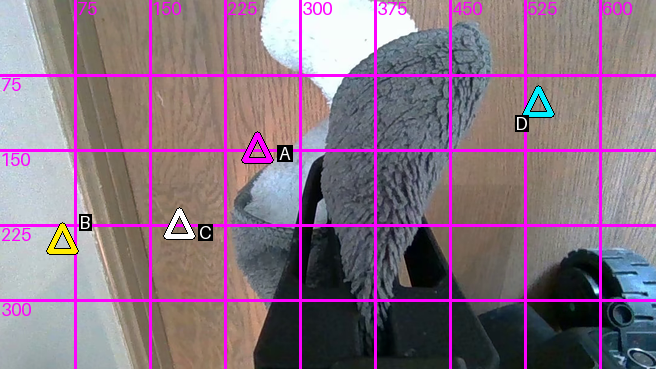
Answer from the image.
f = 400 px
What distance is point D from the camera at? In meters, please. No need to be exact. 0.45
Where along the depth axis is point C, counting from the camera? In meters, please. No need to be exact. 0.51
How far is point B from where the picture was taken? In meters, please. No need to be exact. 0.39
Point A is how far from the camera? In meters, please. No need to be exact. 0.47
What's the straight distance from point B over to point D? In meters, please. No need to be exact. 0.53
